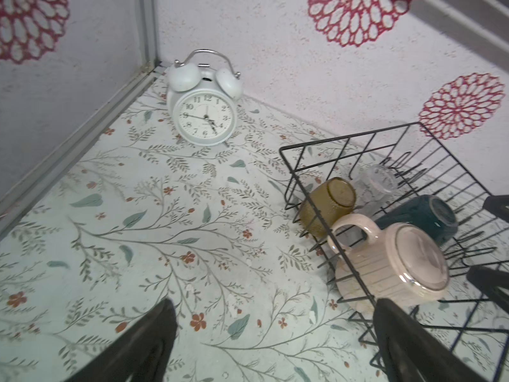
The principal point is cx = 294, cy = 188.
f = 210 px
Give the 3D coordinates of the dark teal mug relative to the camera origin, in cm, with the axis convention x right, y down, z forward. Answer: [20.7, 3.2, 30.4]
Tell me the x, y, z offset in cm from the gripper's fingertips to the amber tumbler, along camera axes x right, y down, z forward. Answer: [7.2, -4.0, 20.3]
